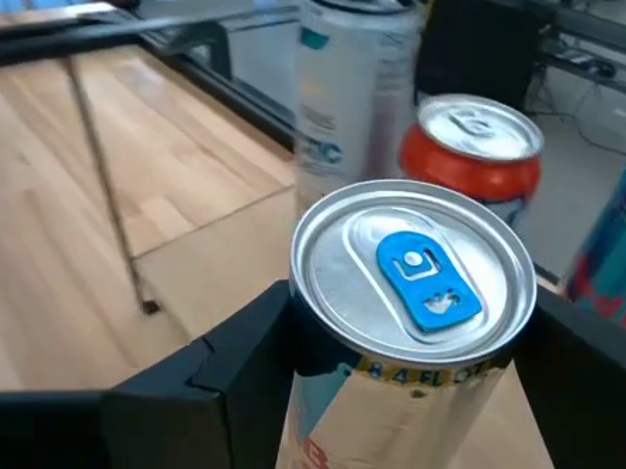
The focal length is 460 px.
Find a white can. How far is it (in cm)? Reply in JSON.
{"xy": [358, 47], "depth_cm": 20.5}
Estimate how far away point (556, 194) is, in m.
2.01
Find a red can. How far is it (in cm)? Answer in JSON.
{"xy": [473, 143], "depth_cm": 19.1}
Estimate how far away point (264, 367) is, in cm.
7.6
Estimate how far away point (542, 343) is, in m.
0.09
